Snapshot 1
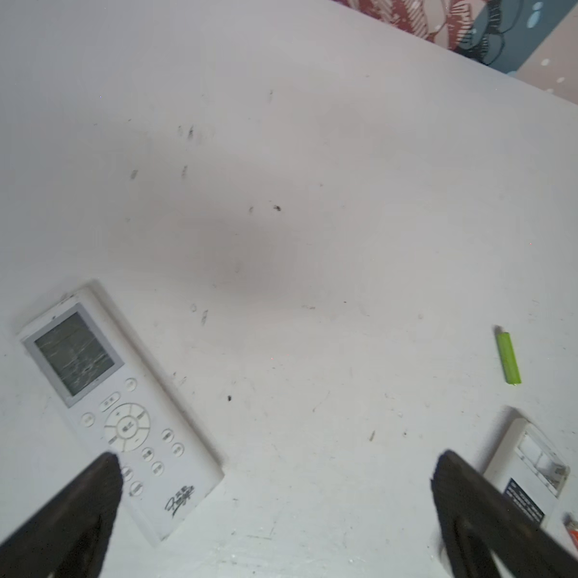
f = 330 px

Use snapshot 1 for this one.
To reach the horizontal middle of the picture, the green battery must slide left.
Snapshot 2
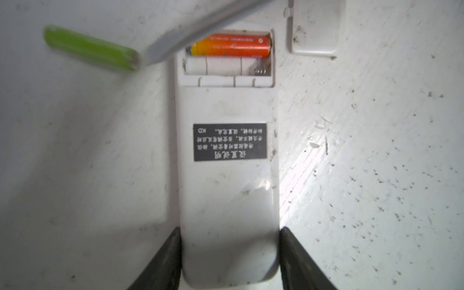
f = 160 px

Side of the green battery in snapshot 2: left.
